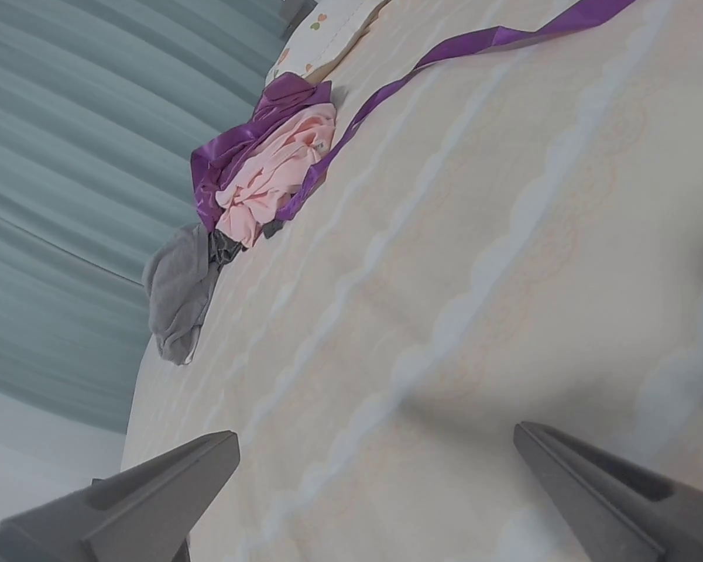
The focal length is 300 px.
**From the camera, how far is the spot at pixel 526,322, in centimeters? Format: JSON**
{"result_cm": 9}

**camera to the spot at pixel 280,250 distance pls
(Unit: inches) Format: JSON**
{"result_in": 13}

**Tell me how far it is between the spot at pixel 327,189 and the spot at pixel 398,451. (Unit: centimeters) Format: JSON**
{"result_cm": 23}

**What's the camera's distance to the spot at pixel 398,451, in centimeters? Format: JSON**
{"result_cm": 11}

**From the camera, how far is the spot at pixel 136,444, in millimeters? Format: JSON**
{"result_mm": 722}

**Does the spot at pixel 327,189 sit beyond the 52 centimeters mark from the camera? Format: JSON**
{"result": false}

